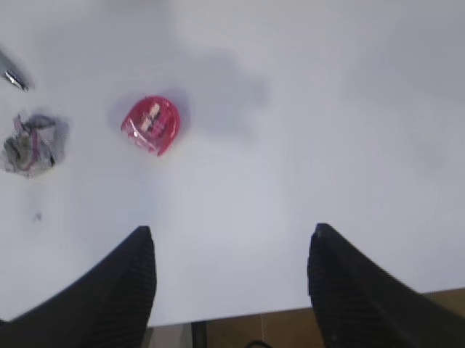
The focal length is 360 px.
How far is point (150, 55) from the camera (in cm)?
27.2
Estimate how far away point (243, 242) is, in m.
0.292
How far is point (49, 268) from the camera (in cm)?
28.3
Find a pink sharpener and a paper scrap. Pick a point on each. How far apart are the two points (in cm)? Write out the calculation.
Pink sharpener: at (150, 124), depth ≈ 26.3 cm
Paper scrap: at (28, 144), depth ≈ 25.2 cm
Difference in the image plane ≈ 8.4 cm
Depth difference = 26.3 − 25.2 = 1.1 cm
Distance = √(difference in the image plane² + depth difference²) = √(8.4² + 1.1²) = 8.5 cm
